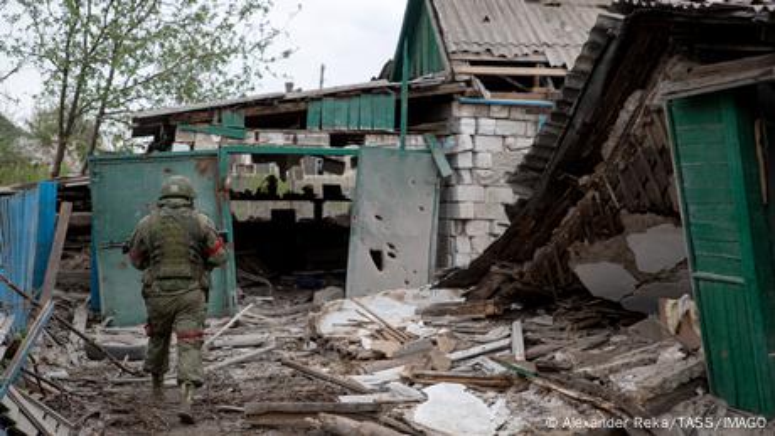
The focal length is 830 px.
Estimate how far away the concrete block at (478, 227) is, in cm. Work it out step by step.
Opposite edges: (464, 228), (489, 227)
Actual span ≈ 38.4 cm
Apparent span = √((489 − 464)² + (228 − 227)²) = 25 px
Depth = focal length × actual span ÷ apparent span = 830 × 38.4 ÷ 25 = 1274.9 cm
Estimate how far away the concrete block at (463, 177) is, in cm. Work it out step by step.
Opposite edges: (450, 179), (474, 179)
Actual span ≈ 36.9 cm
Apparent span = 474 − 450 = 24 px
Depth = focal length × actual span ÷ apparent span = 830 × 36.9 ÷ 24 = 1276.1 cm
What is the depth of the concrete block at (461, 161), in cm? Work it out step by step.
Opposite edges: (450, 159), (472, 159)
Actual span ≈ 34.0 cm
Apparent span = 472 − 450 = 22 px
Depth = focal length × actual span ÷ apparent span = 830 × 34.0 ÷ 22 = 1282.7 cm
